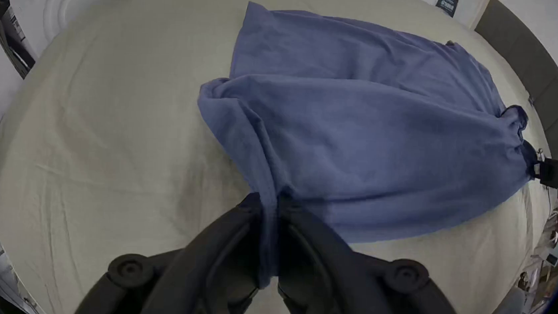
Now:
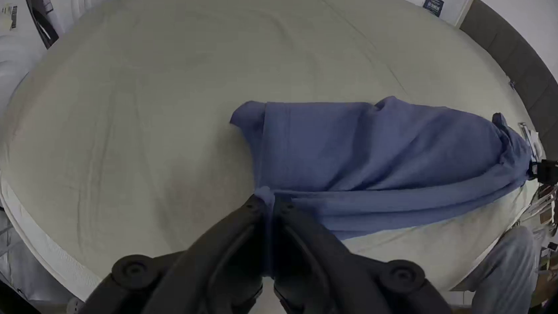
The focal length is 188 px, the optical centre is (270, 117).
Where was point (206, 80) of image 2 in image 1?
[117, 188]
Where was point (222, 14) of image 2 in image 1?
[163, 50]
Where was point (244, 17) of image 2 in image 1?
[189, 54]
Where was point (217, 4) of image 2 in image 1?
[166, 30]
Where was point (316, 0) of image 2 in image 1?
[304, 10]
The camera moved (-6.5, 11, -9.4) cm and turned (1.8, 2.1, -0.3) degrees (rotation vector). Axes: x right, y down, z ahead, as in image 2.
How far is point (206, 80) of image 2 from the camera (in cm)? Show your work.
In image 1: (117, 188)
Lens distortion: too large to triangulate
Depth by eye ≈ 21.0 cm
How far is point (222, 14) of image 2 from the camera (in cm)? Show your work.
In image 1: (163, 50)
Lens distortion: too large to triangulate
Depth by eye ≈ 31.6 cm
